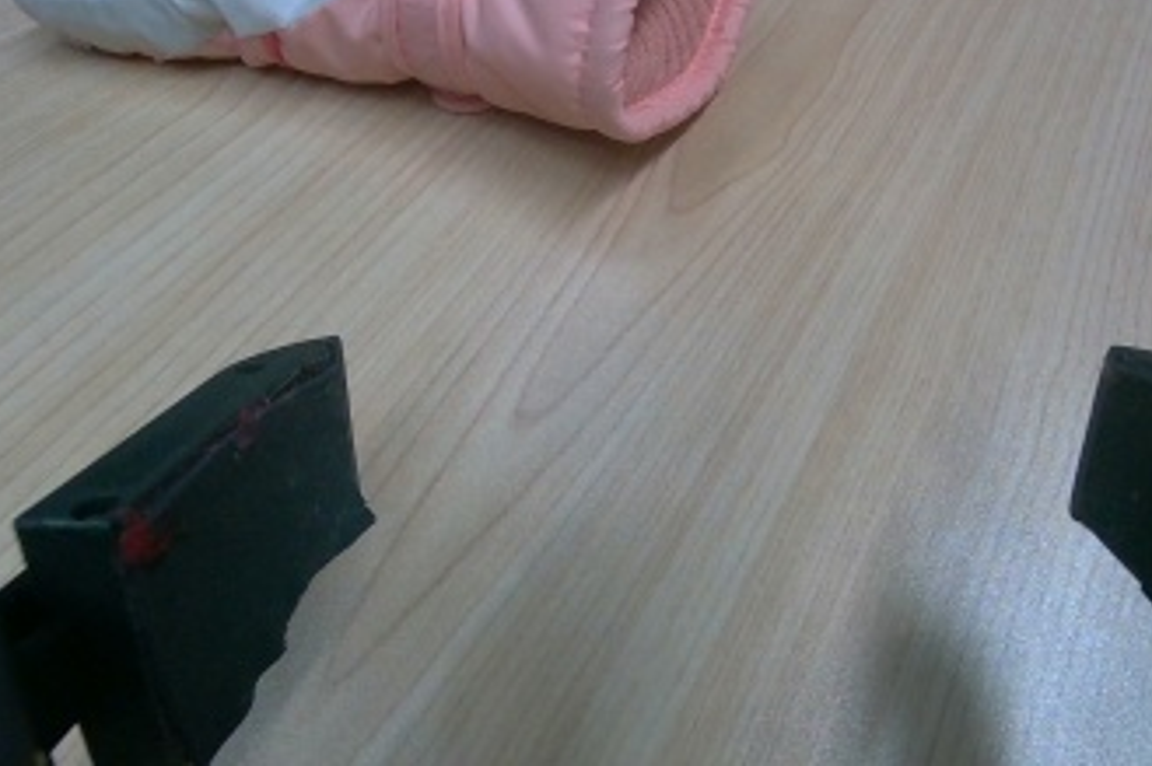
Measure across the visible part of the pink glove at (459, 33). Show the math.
Actual span: about 17.8 cm
Endpoints: (64, 33), (737, 33)
Span in pixels = 737 - 64 = 673 px
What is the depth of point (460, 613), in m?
0.115
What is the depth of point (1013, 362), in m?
0.140
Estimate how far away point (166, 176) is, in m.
0.178
